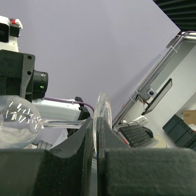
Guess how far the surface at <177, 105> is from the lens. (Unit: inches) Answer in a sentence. The surface at <177, 105> has a depth from the camera of 111.3 in.
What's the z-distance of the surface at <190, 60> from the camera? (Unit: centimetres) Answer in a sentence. The camera is separated from the surface at <190, 60> by 307.8 cm.
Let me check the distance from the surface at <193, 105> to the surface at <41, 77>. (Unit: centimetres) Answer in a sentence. As the crow flies, the surface at <193, 105> to the surface at <41, 77> is 303.6 cm.
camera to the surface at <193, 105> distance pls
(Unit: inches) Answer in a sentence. The surface at <193, 105> lies at roughly 110.0 in from the camera.
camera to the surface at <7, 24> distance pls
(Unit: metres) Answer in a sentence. The distance between the lens and the surface at <7, 24> is 0.291 m.
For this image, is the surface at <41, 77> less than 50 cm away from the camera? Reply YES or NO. YES
